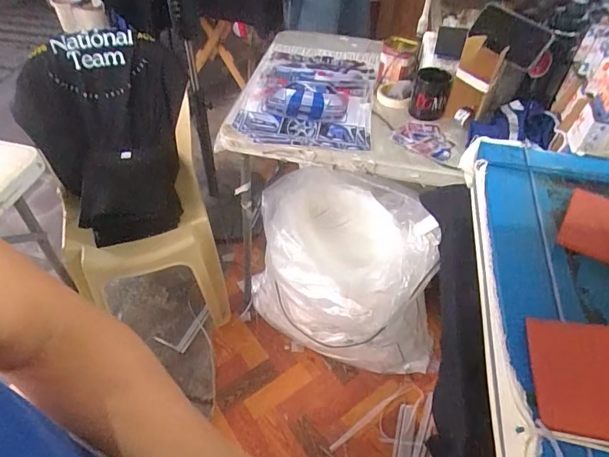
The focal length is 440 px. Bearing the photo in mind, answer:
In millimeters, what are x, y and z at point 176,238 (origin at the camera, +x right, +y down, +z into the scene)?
(-365, 29, 1241)

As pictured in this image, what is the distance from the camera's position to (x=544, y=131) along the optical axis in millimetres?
1017

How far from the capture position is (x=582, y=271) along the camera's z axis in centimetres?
44.4

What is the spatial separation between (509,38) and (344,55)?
0.50m

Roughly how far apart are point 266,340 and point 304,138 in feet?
2.65

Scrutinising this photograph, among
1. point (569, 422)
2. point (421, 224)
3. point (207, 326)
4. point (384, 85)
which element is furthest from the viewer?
point (207, 326)

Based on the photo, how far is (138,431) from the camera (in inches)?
14.50

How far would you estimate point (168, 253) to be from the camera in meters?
1.23

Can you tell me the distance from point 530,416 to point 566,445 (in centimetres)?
2.8

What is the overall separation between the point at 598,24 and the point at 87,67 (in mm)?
1290

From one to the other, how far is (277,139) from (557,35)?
1.999ft

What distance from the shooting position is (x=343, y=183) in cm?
136.8

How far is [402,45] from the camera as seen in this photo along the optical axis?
1.21 m

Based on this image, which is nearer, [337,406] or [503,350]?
[503,350]

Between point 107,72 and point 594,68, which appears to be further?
point 107,72

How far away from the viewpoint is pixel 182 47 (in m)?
1.54

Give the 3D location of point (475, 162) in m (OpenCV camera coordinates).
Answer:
(0.214, -0.082, 0.562)

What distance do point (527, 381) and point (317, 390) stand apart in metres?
1.18

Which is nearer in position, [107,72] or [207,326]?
[107,72]

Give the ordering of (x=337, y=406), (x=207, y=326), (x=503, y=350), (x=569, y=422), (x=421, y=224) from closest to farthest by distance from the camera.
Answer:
(x=569, y=422), (x=503, y=350), (x=421, y=224), (x=337, y=406), (x=207, y=326)

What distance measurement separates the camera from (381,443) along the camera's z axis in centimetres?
133.5

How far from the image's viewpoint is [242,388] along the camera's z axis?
4.697 feet

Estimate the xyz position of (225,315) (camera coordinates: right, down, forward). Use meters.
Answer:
(-0.283, 0.312, 1.569)
